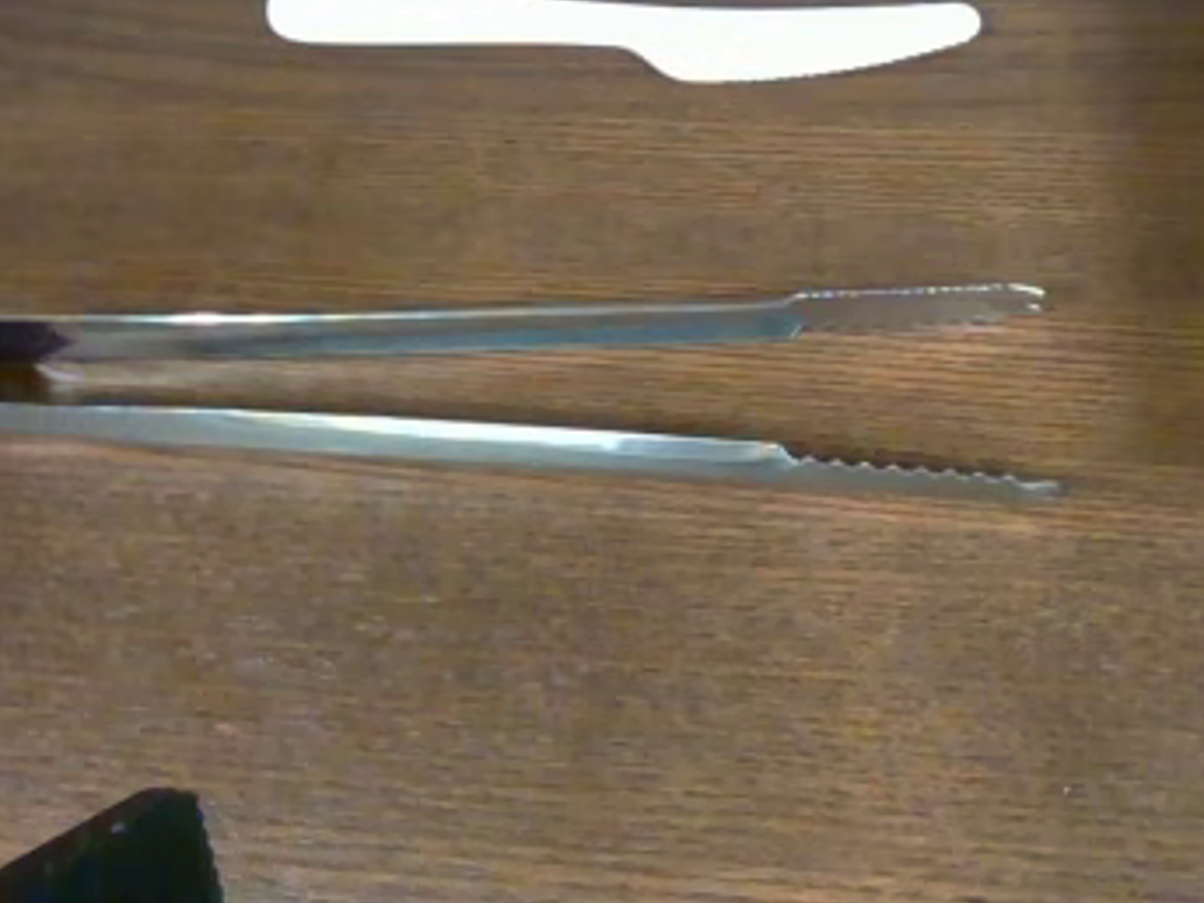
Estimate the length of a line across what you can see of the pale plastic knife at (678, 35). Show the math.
Physical size: about 17.0 cm
Opposite edges: (267, 13), (938, 49)
Size in the image = sqrt((938 - 267)^2 + (49 - 13)^2) = 672 px
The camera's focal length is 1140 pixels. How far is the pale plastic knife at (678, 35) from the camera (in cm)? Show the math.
Depth = focal length * physical size / size in the image = 1140 * 17.0 / 672 = 28.8 cm
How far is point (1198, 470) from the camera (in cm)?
20.8
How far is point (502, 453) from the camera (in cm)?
22.4
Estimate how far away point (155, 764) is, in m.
0.203
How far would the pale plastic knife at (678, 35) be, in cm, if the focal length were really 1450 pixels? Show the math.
Depth = focal length * physical size / size in the image = 1450 * 17.0 / 672 = 36.7 cm
